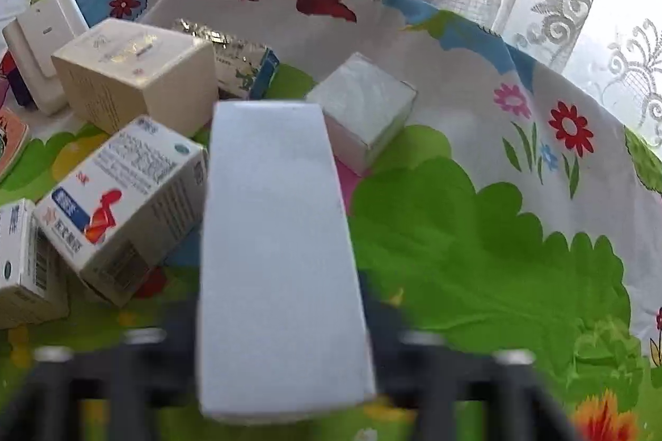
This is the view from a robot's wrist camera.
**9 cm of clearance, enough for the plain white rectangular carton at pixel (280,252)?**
Yep

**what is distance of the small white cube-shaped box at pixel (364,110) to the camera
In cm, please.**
Approx. 14.1 cm

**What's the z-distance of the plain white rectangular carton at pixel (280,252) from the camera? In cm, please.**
Approx. 8.3 cm

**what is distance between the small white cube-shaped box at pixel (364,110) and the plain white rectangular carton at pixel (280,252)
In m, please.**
Approx. 0.087 m

